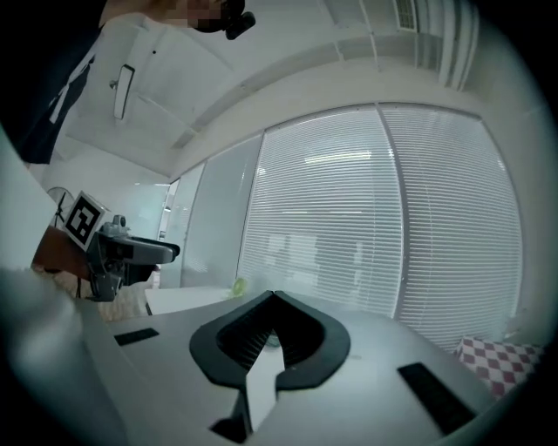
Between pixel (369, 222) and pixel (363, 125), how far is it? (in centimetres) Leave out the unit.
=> 69.6
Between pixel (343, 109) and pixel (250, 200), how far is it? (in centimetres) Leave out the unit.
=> 105.8
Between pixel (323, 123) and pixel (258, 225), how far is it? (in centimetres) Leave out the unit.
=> 93.6
